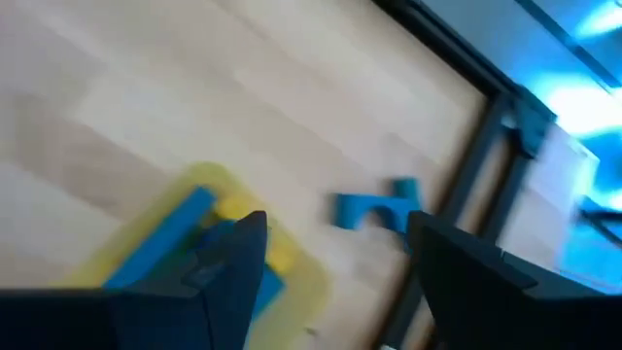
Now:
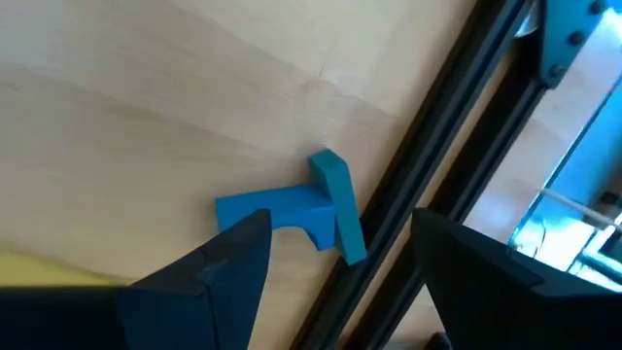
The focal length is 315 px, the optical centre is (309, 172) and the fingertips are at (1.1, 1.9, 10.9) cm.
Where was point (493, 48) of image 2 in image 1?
[492, 131]
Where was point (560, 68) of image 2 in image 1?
[536, 146]
